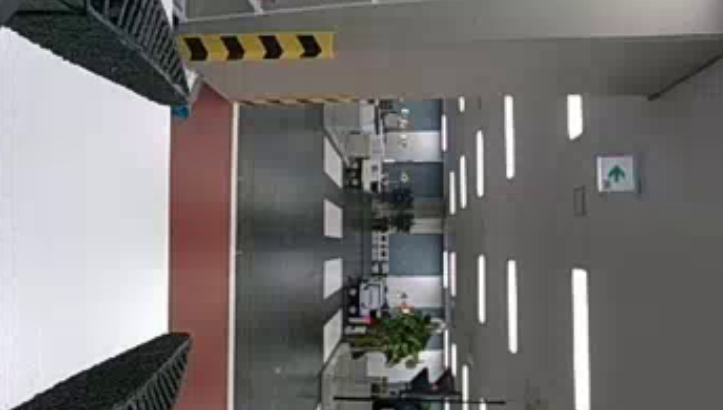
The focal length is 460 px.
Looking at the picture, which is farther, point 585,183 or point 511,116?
point 511,116

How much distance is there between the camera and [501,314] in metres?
7.088

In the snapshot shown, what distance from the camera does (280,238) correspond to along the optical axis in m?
4.373

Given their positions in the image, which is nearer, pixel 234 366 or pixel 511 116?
pixel 234 366

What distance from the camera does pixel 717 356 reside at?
2.190 m

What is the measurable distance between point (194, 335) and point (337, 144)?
5.788 meters

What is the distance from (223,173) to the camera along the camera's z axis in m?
3.025

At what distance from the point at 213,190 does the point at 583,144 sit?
3070mm

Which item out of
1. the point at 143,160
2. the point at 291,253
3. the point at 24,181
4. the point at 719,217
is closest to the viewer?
the point at 24,181

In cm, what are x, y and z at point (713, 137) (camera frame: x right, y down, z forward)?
(177.7, -33.9, 225.7)

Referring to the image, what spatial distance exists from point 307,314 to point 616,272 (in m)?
3.497

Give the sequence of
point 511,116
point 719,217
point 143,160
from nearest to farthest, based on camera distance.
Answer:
point 143,160 → point 719,217 → point 511,116

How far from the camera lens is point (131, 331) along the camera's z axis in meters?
0.551

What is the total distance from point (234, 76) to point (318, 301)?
13.568 feet

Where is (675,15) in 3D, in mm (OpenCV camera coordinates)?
(1433, -863, 2056)

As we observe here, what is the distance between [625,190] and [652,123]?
1.457ft

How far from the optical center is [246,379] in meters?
3.367

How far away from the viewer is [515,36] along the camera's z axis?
6.955 ft

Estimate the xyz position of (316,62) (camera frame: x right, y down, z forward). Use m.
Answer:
(-0.230, -0.732, 2.363)

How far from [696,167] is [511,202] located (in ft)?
13.287

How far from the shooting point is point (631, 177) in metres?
2.912

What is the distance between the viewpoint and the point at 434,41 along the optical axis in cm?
216.3

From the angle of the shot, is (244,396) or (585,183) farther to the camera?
(585,183)
